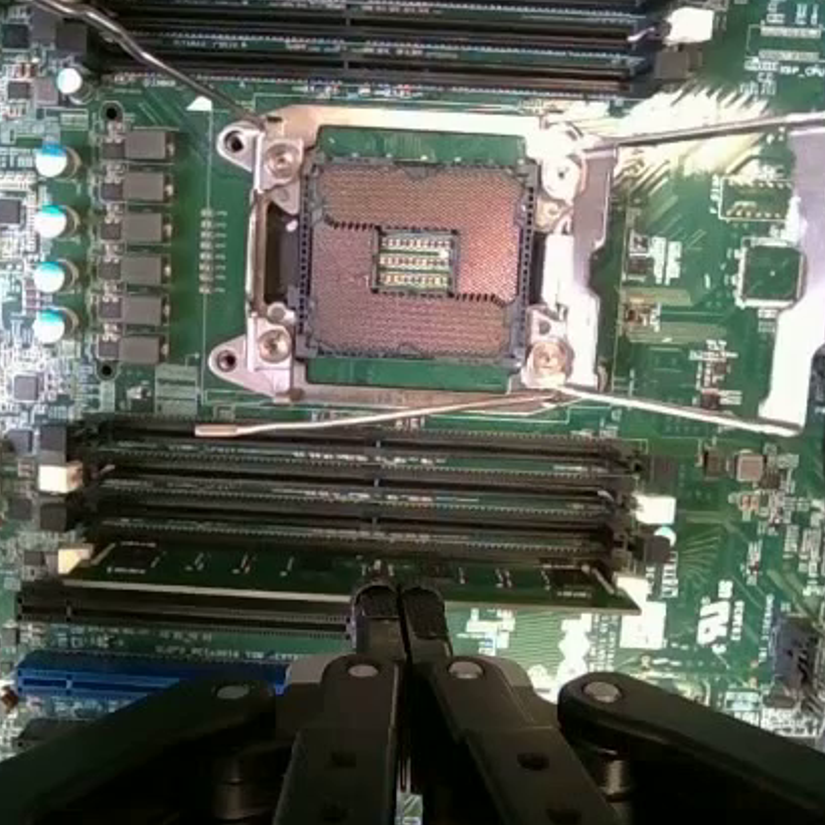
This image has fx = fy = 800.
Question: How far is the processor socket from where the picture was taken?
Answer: 20.3 centimeters

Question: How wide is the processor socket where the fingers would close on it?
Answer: 5.7 centimeters

